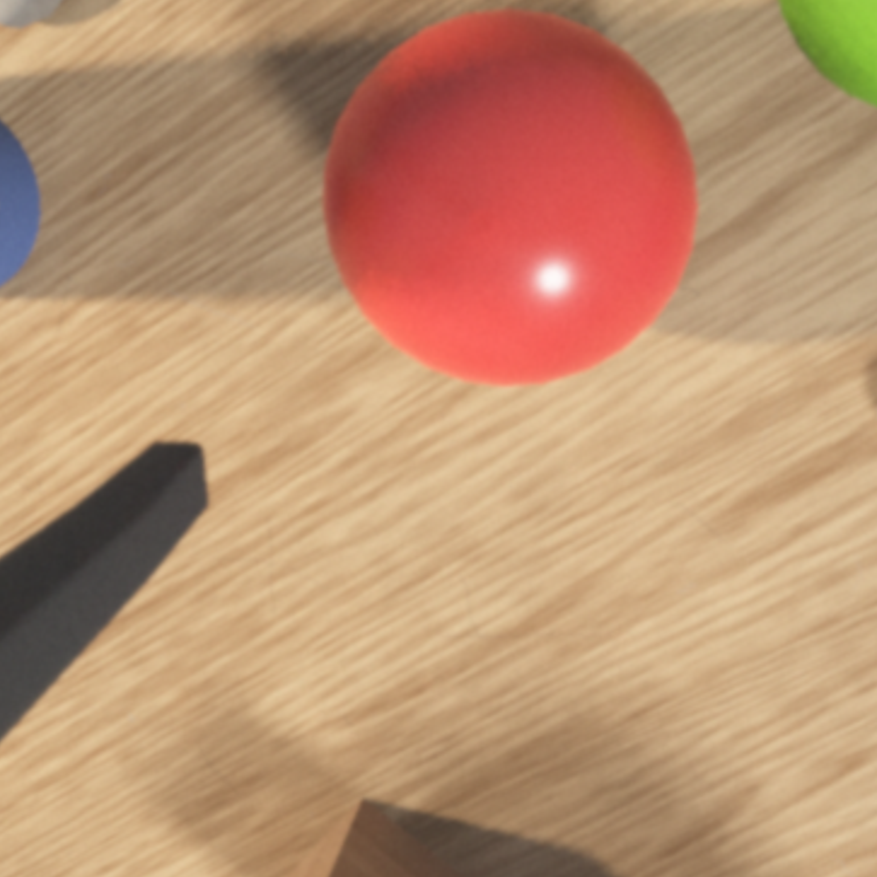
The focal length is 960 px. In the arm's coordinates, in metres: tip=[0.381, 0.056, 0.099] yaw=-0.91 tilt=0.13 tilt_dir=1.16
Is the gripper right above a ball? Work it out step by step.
Ball: pixel (510, 199)
Where the gripper would land: (609, 348)
Error right in the image ≈ -0.013 m
Error up in the image ≈ 0.038 m
Image right, in the arm's axes = (cos(yaw), sin(yaw)) = (cos(-0.91), sin(-0.91)) = (0.614, -0.790)
Image up, in the arm's axes = (-sin(yaw), cos(yaw)) = (0.790, 0.614)
Move = error right × image right + error up × image up = -0.013 × (0.614, -0.790) + 0.038 × (0.790, 0.614) = (0.022, 0.034) m
Target = tip + move = (0.381, 0.056) + (0.022, 0.034) = (0.403, 0.090) m
Length of the move = √(0.022² + 0.034²) = 0.040 m
Lined up (within 0.02 m)? 0.040 ≥ 0.02, so no
